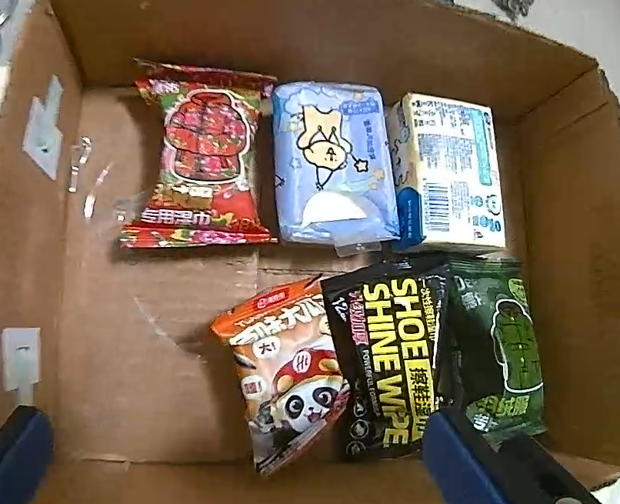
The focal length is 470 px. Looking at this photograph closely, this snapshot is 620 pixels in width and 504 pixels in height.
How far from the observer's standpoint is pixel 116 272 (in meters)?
0.308

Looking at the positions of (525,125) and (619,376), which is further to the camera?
(525,125)

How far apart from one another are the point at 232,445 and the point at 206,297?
10.7 centimetres

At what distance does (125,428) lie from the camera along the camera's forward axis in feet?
0.966

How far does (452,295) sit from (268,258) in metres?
0.132

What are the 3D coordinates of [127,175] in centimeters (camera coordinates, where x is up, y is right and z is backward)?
(5.6, -12.9, -31.8)

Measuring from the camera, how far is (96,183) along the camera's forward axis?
31.1 centimetres

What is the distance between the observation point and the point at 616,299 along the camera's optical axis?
273mm

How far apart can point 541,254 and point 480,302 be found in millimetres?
85

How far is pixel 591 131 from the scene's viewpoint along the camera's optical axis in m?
0.290

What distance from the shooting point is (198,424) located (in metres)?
0.306

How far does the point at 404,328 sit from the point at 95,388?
0.215 metres

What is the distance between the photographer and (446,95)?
0.342 metres

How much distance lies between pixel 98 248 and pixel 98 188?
0.144 ft

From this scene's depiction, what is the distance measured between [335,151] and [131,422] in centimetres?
23.3

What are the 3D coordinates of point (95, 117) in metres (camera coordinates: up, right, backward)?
(0.102, -0.156, -0.316)

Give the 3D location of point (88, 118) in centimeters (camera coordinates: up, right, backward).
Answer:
(10.2, -16.1, -31.4)

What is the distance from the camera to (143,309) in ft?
1.017

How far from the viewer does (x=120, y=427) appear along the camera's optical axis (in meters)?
0.294
